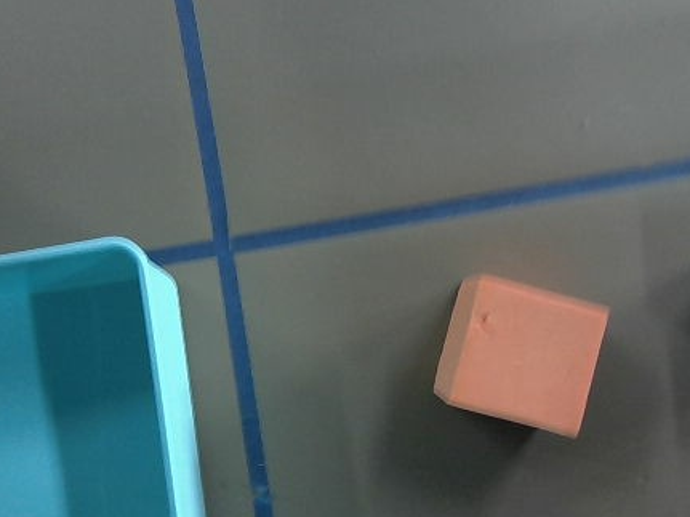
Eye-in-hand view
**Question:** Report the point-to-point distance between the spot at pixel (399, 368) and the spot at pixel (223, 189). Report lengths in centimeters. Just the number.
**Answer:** 14

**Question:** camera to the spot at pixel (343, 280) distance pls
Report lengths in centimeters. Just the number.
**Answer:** 41

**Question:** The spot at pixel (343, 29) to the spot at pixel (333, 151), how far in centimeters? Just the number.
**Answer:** 7

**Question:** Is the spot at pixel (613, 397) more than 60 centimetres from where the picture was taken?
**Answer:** no

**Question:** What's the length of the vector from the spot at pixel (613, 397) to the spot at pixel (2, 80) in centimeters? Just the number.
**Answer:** 38

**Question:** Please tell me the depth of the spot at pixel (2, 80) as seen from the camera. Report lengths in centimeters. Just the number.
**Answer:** 41

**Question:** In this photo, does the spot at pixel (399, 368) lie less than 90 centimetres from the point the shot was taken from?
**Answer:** yes

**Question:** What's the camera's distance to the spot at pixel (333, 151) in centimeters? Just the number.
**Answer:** 41

